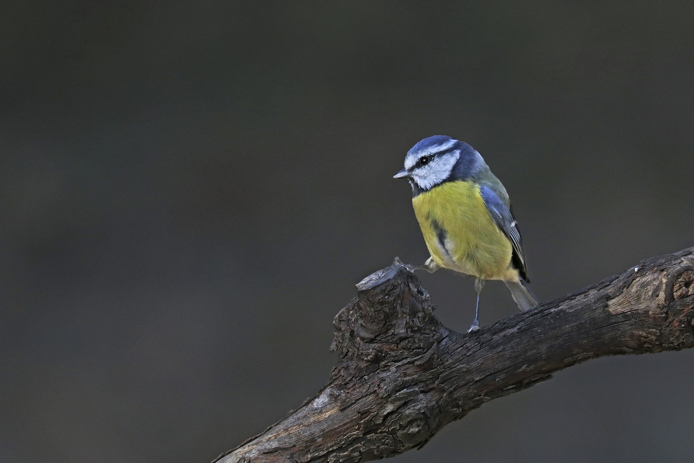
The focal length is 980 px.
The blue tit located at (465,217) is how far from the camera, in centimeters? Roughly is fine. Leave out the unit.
48
